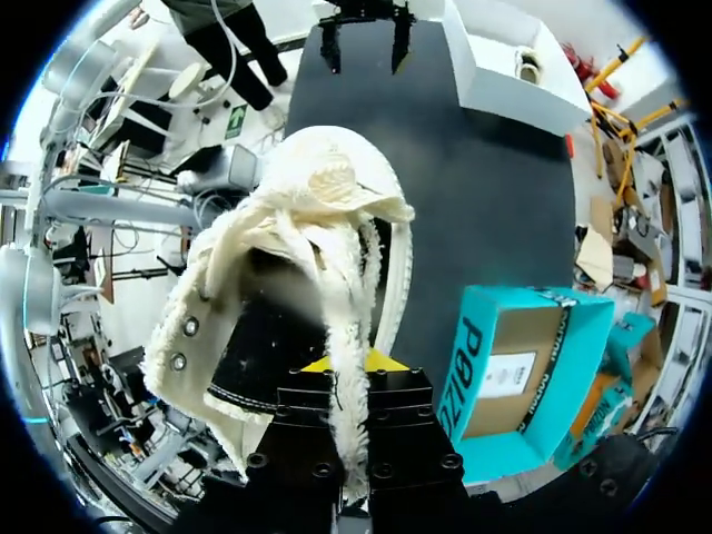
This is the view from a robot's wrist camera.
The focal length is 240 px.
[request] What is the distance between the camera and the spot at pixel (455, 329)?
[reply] Around 41.4 centimetres.
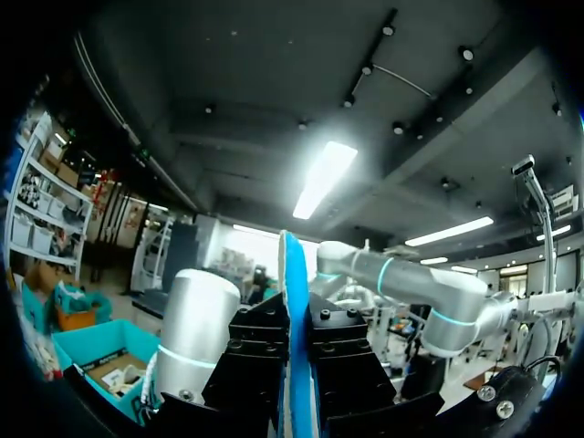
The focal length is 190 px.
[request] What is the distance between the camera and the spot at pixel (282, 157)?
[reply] Around 261.0 centimetres.
